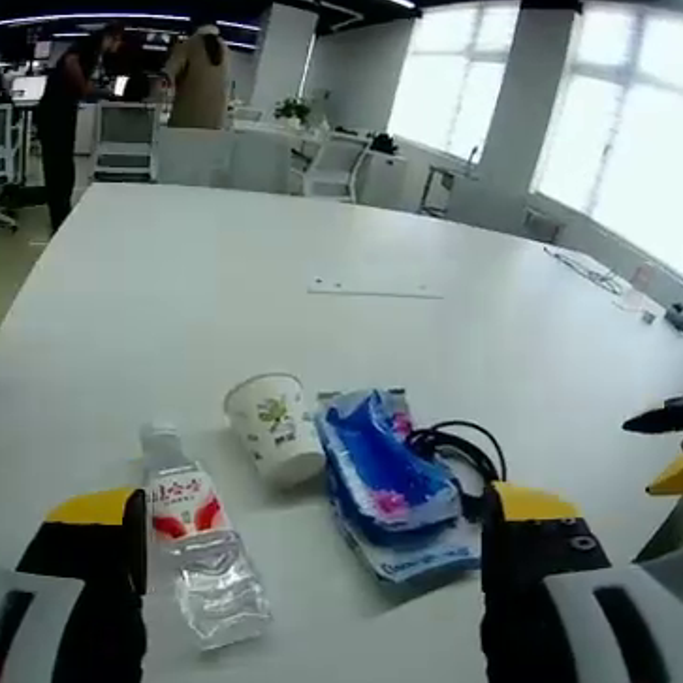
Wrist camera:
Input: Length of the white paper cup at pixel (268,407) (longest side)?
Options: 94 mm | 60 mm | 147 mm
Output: 94 mm
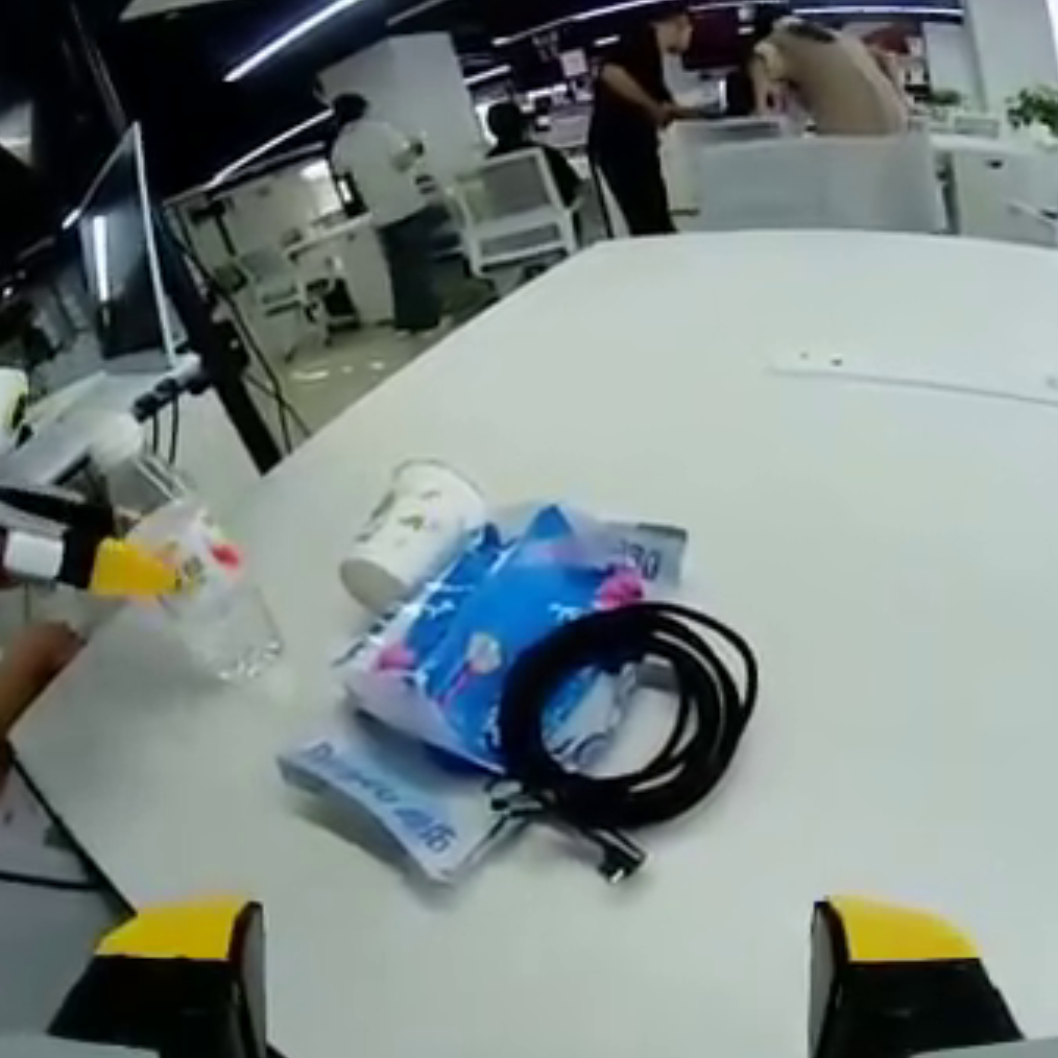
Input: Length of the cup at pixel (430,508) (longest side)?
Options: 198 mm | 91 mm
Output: 91 mm
